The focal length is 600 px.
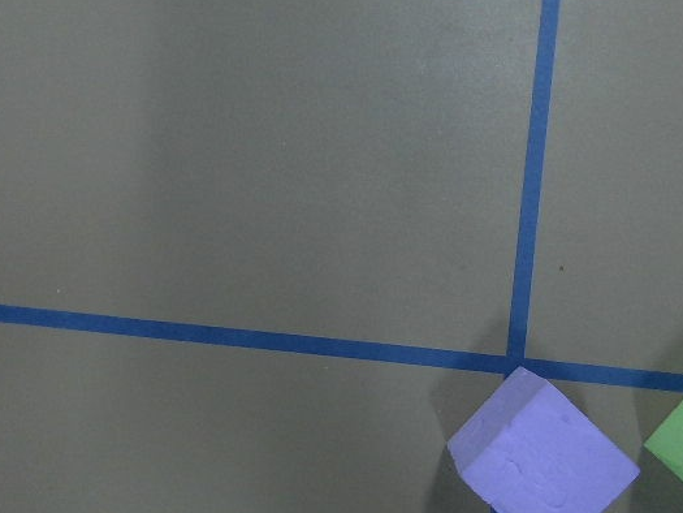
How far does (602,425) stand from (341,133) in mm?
219

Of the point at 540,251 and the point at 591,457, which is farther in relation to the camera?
the point at 540,251

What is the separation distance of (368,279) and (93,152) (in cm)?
17.4

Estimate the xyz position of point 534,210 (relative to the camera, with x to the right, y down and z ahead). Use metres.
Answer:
(0.108, -0.026, 0.335)

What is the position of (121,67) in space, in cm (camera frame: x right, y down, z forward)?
(-12.6, -10.9, 35.2)

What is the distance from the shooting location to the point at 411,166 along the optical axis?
340mm

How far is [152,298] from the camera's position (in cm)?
34.4

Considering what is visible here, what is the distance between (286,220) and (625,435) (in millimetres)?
224

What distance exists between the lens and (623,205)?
13.10 inches

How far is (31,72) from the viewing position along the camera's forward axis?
0.355 m

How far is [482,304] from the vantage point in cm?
33.4

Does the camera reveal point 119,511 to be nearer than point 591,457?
No

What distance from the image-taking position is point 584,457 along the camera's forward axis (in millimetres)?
270

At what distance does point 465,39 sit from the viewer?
0.342 metres

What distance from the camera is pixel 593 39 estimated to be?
33.8cm

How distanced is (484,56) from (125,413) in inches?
11.29

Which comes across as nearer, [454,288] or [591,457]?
[591,457]

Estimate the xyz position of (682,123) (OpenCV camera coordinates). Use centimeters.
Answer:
(19.1, -7.5, 33.3)

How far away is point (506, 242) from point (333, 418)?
13.9 cm

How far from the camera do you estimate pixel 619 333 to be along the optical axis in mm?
329

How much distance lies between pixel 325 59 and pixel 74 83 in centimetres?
14.6
